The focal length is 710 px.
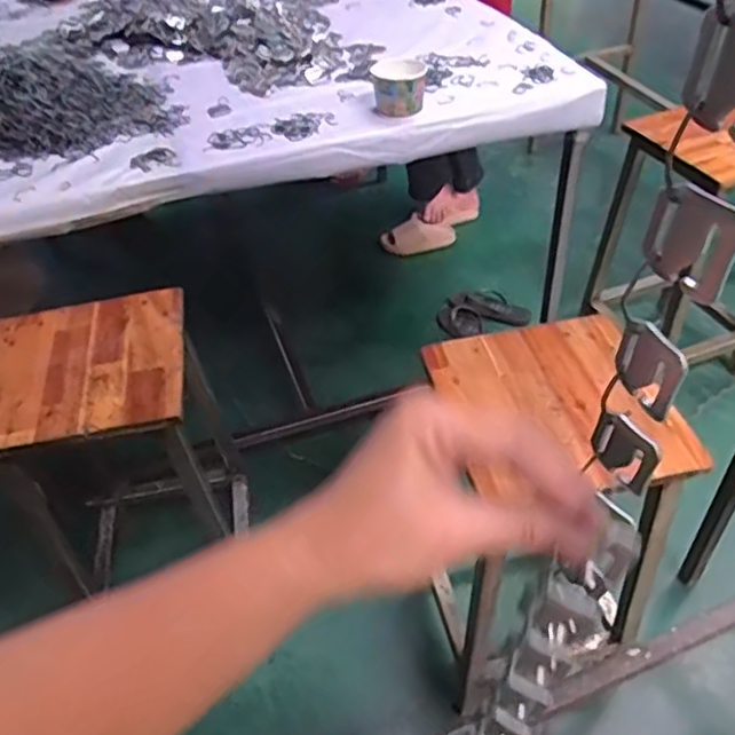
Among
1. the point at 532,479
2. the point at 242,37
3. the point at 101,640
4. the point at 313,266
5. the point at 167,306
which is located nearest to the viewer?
the point at 532,479

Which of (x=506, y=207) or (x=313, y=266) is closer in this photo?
(x=313, y=266)

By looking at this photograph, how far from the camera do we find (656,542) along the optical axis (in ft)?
3.347

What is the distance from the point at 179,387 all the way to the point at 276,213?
1.226m

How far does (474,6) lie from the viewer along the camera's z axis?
1.605m

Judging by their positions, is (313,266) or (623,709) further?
(313,266)

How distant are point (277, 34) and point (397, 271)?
3.093ft

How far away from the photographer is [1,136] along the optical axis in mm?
1225

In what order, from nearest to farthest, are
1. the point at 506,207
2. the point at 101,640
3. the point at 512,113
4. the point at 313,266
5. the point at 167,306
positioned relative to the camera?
the point at 101,640 < the point at 167,306 < the point at 512,113 < the point at 313,266 < the point at 506,207

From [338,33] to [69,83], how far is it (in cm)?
57.3

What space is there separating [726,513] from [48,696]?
131.4 centimetres

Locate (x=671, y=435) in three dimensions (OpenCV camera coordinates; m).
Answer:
(0.385, 0.086, 0.904)

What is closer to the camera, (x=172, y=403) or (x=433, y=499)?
(x=433, y=499)

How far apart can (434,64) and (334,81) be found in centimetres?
20.8

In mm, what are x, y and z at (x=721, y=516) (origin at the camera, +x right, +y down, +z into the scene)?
(663, 280, 1335)

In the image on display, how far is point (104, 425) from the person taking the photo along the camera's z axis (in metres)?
0.976

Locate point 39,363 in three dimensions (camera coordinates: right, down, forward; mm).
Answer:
(-496, -6, 1079)

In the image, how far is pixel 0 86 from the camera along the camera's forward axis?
119.2 cm

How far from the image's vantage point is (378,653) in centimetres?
131.9

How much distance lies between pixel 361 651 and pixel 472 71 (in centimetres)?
111.7

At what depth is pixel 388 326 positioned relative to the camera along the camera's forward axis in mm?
2215

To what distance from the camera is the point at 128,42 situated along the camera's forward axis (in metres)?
1.521

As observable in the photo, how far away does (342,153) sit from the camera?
119.1cm
